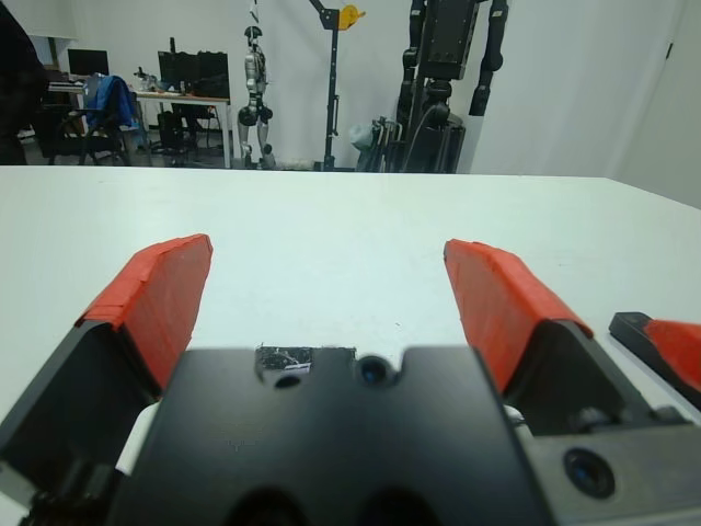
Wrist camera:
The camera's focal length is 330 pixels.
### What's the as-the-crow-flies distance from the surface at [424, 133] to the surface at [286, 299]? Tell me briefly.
232.2 cm

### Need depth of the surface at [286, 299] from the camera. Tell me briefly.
Its depth is about 25.8 cm.

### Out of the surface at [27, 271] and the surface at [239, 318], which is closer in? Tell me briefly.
The closer one is the surface at [239, 318].

